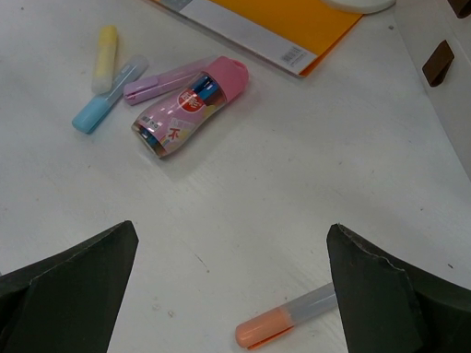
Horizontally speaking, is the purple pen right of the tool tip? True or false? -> False.
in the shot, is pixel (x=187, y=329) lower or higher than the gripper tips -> Lower.
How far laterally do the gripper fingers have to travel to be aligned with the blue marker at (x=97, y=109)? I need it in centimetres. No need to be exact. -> 16 to the left
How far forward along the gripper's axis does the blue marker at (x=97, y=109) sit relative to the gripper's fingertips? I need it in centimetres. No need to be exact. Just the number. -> 25
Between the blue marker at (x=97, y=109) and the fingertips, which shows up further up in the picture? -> The blue marker at (x=97, y=109).
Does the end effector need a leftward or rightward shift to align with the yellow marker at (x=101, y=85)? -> left
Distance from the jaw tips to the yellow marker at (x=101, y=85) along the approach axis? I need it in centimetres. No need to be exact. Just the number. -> 27
